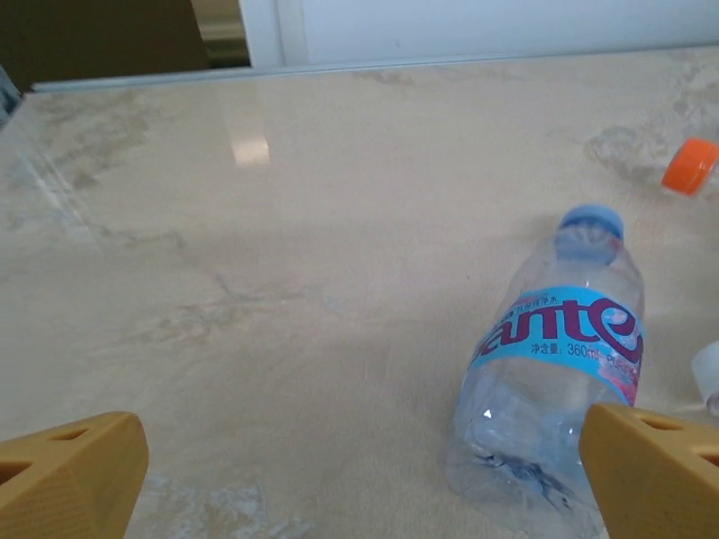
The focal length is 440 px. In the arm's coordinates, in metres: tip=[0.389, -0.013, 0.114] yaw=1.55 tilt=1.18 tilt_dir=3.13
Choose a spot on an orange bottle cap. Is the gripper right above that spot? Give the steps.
Orange bottle cap: pixel (690, 165)
Going straight down, the gripper lands at: (363, 526)
Error right in the picture ≈ 0.184 m
Error up in the picture ≈ 0.168 m
Picture right, in the arm's axes = (cos(yaw), sin(yaw)) = (cos(1.55), sin(1.55)) = (0.021, 1.000)
Picture up, in the arm's axes = (-sin(yaw), cos(yaw)) = (-1.000, 0.021)
Move = error right · picture right + error up · picture up = 0.184 · (0.021, 1.000) + 0.168 · (-1.000, 0.021) = (-0.164, 0.188) m
New position = tip + move = (0.389, -0.013) + (-0.164, 0.188) = (0.225, 0.175) m
Length of the move = √((-0.164)² + 0.188²) = 0.249 m
Lined up (within 0.02 m)? 0.249 ≥ 0.02, so no
